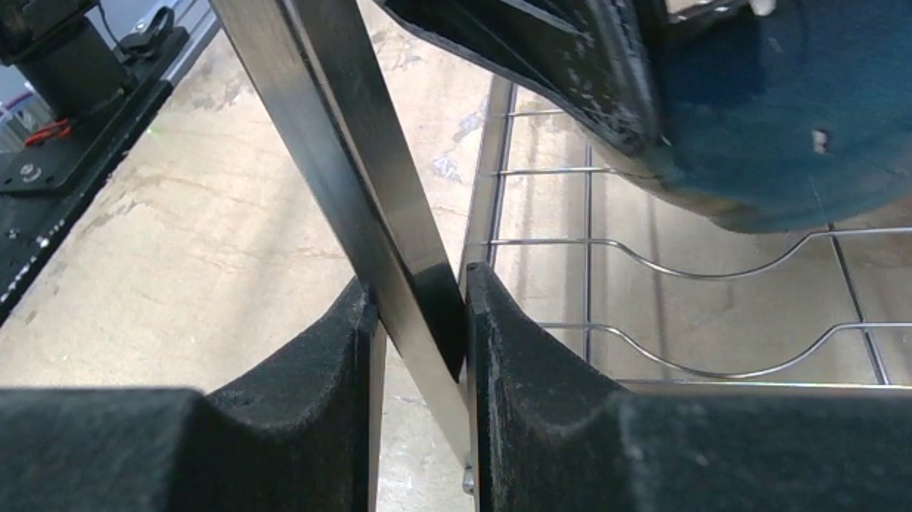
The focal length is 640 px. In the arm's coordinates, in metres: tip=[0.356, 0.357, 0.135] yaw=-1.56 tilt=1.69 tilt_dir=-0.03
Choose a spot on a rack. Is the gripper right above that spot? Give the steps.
Rack: at (874, 306)
Spot straight below the gripper: (521, 483)
Gap right in the image ~ 0.142 m
Gap up in the image ~ 0.049 m
Image right, in the arm's axes = (cos(yaw), sin(yaw)) = (cos(-1.56), sin(-1.56)) = (0.011, -1.000)
Image up, in the arm's axes = (-sin(yaw), cos(yaw)) = (1.000, 0.011)
Move = gap right * image right + gap up * image up = 0.142 * (0.011, -1.000) + 0.049 * (1.000, 0.011) = (0.051, -0.141) m
New position = tip + move = (0.356, 0.357) + (0.051, -0.141) = (0.407, 0.216) m
Length of the move = sqrt(0.051**2 + (-0.141)**2) = 0.150 m
Lined up (within 0.02 m)? 0.150 >= 0.02, so no
